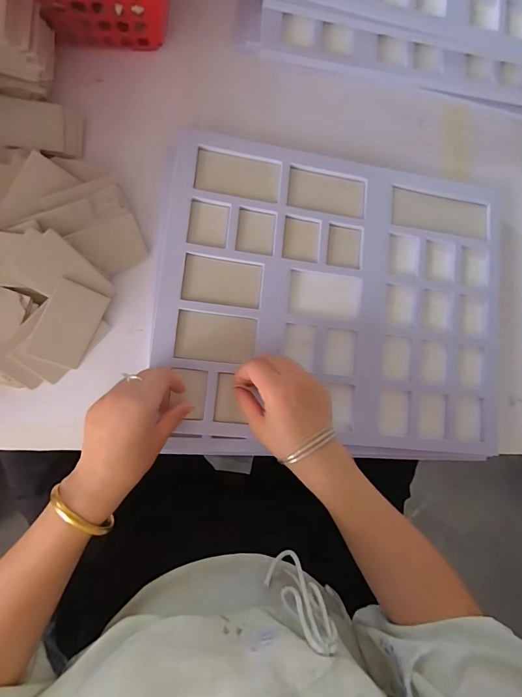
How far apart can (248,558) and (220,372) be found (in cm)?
19.5

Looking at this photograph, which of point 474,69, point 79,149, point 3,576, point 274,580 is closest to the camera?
point 3,576

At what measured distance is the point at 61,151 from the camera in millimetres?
437

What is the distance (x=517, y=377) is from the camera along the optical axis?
1.803 feet

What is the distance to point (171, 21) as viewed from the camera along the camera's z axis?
0.476 metres

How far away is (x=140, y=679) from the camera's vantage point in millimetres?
245

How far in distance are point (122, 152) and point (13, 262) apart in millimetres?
201

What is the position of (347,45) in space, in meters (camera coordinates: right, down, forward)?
(0.108, -0.376, 0.481)

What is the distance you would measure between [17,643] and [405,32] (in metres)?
0.755

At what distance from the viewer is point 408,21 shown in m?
0.483

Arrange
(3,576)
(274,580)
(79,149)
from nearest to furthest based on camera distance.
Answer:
1. (3,576)
2. (274,580)
3. (79,149)

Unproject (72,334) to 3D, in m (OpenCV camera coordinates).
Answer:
(-0.205, -0.015, 0.422)

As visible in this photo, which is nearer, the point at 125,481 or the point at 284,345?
the point at 125,481

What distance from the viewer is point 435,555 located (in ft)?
1.186

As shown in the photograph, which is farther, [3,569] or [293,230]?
[293,230]

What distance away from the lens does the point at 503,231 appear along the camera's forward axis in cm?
51.9

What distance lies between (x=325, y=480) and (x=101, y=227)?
1.158 ft

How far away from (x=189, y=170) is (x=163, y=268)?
0.119 metres

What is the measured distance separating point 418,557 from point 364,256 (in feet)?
1.086

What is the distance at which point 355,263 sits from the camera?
1.566 feet

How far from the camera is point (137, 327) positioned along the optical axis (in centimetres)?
45.0

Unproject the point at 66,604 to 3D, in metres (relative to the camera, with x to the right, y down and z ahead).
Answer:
(-0.198, 0.260, 0.394)
